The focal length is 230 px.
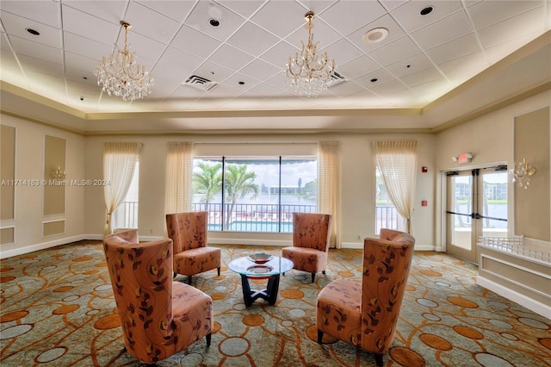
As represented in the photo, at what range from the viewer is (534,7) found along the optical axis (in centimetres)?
214

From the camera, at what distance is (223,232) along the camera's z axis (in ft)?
19.1

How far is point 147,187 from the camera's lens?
19.5 ft

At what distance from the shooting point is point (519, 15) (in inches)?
87.7

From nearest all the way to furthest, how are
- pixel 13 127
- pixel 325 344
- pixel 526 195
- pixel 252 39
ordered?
pixel 325 344, pixel 252 39, pixel 526 195, pixel 13 127

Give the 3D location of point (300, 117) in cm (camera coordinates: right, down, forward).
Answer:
(52, -139, 474)

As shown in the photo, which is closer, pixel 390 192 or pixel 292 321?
pixel 292 321

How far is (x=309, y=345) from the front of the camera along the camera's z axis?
2076 mm

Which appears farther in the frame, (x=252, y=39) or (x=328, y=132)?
(x=328, y=132)

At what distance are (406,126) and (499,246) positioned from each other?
2928mm

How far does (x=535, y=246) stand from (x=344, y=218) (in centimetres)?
306

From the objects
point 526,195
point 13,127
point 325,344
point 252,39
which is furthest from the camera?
point 13,127

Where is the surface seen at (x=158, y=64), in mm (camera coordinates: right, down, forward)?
(-1657, -1694, 3201)

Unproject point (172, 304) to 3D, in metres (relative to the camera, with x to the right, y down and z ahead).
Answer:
(-0.87, 1.03, 1.91)

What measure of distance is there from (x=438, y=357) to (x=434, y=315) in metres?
0.77

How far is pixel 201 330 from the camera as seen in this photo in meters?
1.96

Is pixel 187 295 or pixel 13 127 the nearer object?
pixel 187 295

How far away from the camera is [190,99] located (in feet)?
14.5

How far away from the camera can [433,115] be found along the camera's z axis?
455 centimetres

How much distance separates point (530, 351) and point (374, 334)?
157 cm

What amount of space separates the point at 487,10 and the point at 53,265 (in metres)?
7.06

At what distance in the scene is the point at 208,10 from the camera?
2.22m

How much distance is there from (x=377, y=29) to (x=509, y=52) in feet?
6.04
